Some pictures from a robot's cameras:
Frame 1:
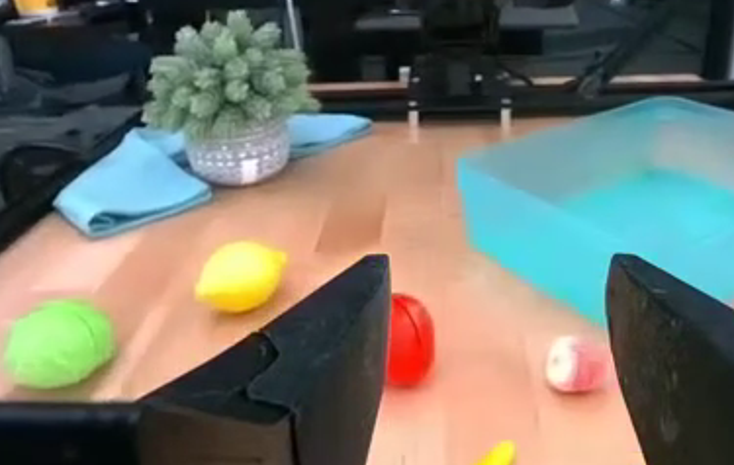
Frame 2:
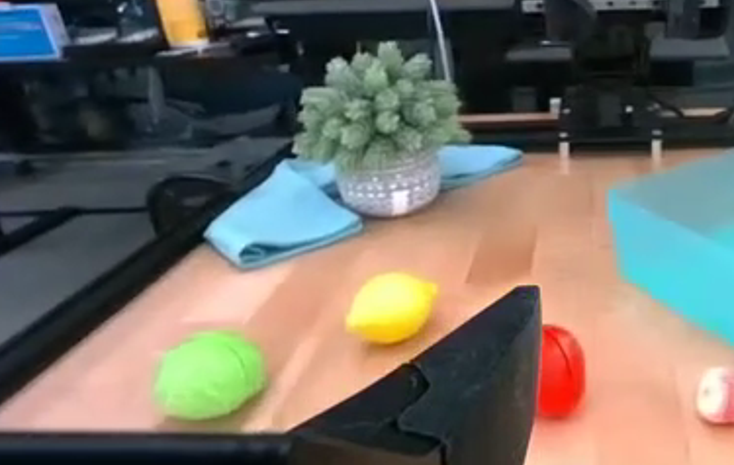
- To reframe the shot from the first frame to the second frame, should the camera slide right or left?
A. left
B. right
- A. left
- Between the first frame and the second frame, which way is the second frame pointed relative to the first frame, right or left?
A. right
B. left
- B. left
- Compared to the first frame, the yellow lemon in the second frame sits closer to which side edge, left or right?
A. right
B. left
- A. right
